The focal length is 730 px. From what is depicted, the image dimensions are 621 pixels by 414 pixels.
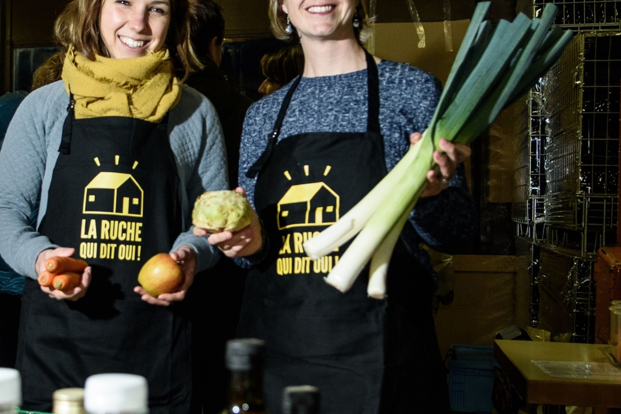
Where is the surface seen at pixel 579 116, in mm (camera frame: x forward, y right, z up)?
(4714, 1615, 551)

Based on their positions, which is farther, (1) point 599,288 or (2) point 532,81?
(1) point 599,288

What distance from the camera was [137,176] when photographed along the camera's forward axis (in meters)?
1.83

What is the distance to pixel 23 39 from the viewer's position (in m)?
6.30

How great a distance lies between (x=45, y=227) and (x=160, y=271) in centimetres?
39

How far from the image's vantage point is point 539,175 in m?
5.34

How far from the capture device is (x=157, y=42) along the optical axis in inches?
75.7

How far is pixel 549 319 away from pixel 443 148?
3843 mm

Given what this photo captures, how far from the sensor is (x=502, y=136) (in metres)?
5.82

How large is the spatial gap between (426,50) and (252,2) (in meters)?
1.54

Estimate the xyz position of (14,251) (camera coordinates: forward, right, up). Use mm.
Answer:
(1711, -728, -111)

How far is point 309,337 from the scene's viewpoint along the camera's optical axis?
170 cm

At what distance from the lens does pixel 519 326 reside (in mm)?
5409

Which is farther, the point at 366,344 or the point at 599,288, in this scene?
the point at 599,288

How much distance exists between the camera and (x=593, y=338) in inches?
173

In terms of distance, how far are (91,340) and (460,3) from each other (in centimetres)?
486

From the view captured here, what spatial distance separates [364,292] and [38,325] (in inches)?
32.8

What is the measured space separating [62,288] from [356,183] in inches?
28.5

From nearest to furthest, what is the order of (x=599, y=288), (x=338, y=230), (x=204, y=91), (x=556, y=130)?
(x=338, y=230) → (x=204, y=91) → (x=599, y=288) → (x=556, y=130)

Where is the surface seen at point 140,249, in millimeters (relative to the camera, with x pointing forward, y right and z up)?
(1812, -432, -107)

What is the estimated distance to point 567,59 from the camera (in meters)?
5.00

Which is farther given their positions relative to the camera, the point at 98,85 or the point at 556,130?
the point at 556,130

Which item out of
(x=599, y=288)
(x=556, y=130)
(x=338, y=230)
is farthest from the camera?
(x=556, y=130)
